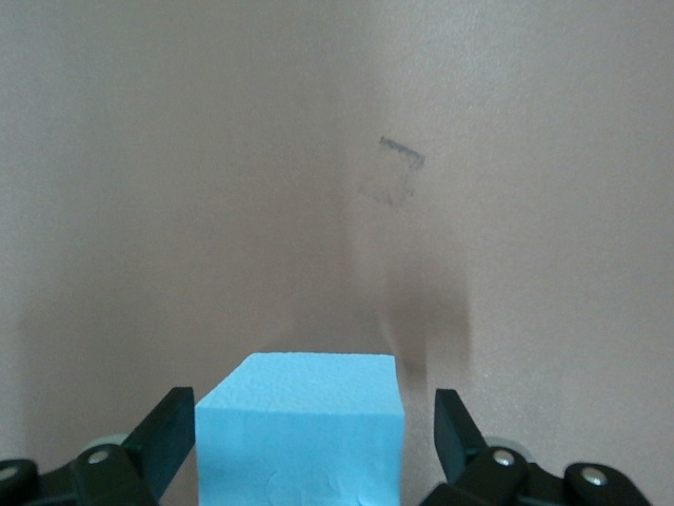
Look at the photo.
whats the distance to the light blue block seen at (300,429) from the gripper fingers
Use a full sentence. Distance from the claw tips to the light blue block seen at (300,429) is estimated at 2.3 in.
